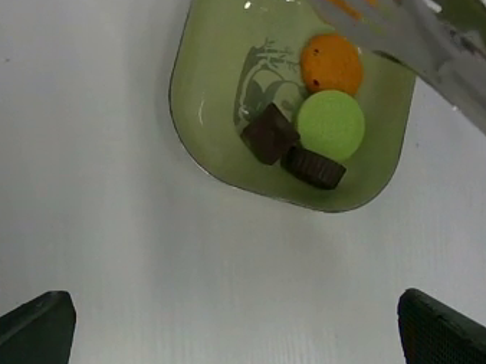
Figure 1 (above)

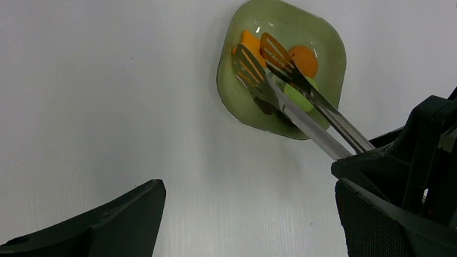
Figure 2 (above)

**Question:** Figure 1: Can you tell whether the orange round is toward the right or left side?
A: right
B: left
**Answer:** A

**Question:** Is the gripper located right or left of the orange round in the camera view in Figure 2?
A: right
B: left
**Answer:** B

